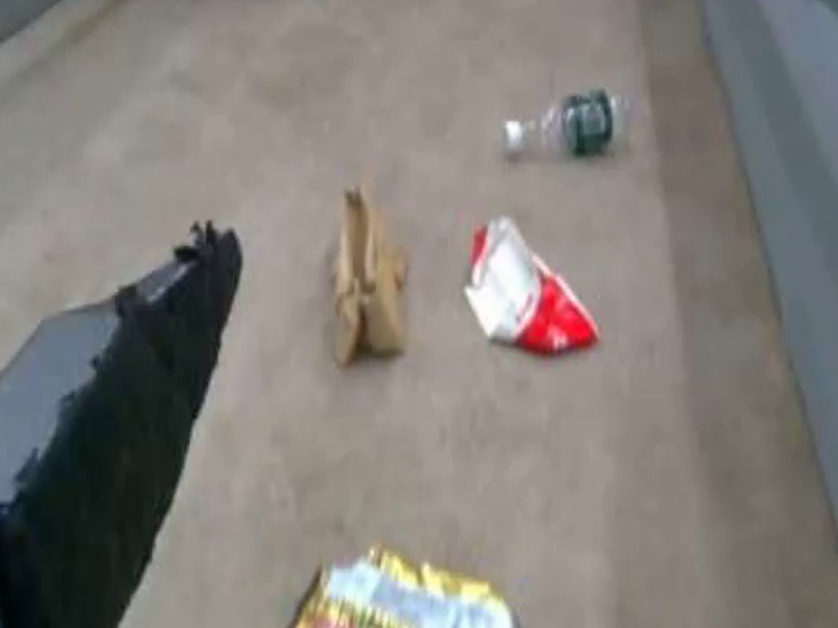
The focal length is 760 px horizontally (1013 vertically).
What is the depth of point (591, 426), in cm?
71.4
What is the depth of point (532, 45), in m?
1.33
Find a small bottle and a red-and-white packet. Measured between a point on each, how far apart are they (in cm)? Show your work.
Small bottle: pixel (583, 123), depth ≈ 103.4 cm
Red-and-white packet: pixel (526, 307), depth ≈ 78.0 cm
Offset in the image plane ≈ 19.8 cm
Depth offset = 103.4 - 78.0 = 25.4 cm
Distance = √(offset in the image plane² + depth offset²) = √(19.8² + 25.4²) = 32.2 cm
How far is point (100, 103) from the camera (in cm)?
111.5
